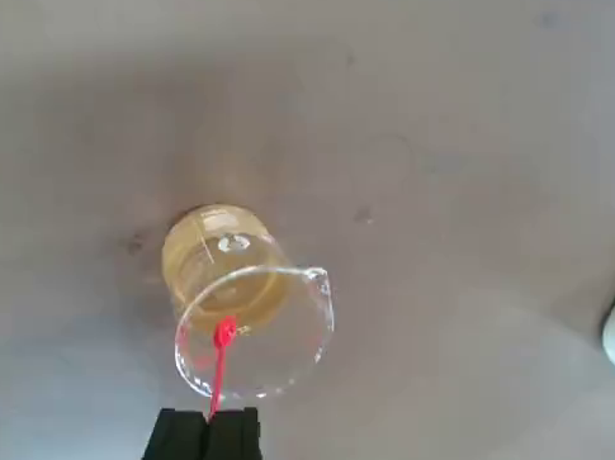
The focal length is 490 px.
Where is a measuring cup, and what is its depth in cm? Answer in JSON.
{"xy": [226, 269], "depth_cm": 23.1}
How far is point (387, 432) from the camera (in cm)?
43.7
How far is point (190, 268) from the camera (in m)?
0.252
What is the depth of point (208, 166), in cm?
28.4
